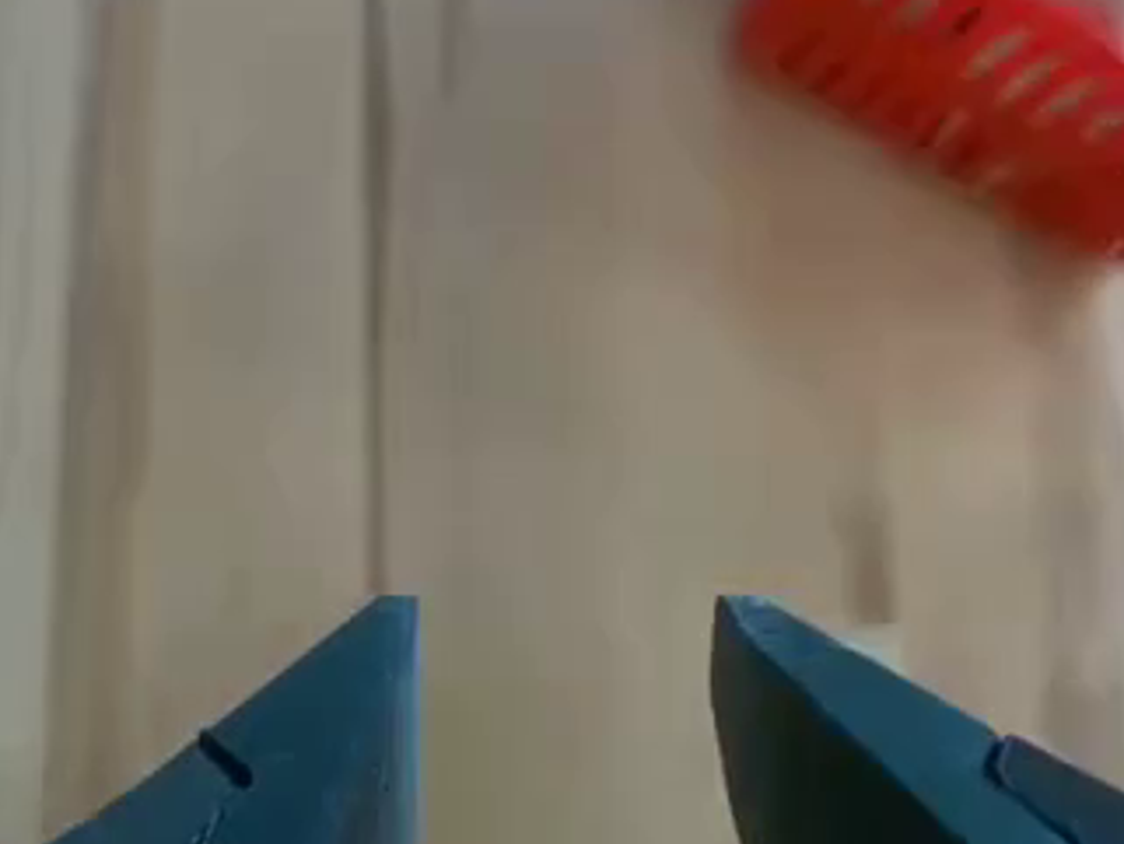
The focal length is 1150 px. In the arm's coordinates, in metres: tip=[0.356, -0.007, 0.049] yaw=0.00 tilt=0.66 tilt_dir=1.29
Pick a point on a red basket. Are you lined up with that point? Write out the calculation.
Red basket: pixel (968, 50)
Where the gripper would land if it went straight down: (473, 698)
Error right in the picture: about 0.065 m
Error up in the picture: about 0.092 m
Picture right, in the arm's axes = (cos(yaw), sin(yaw)) = (cos(0.00), sin(0.00)) = (1.000, 0.000)
Picture up, in the arm's axes = (-sin(yaw), cos(yaw)) = (0.000, 1.000)
Move = error right * picture right + error up * picture up = 0.065 * (1.000, 0.000) + 0.092 * (0.000, 1.000) = (0.065, 0.092) m
Target = tip + move = (0.356, -0.007) + (0.065, 0.092) = (0.421, 0.085) m
Distance to move = sqrt(0.065^2 + 0.092^2) = 0.113 m
Lined up (within 0.02 m)? 0.113 >= 0.02, so no
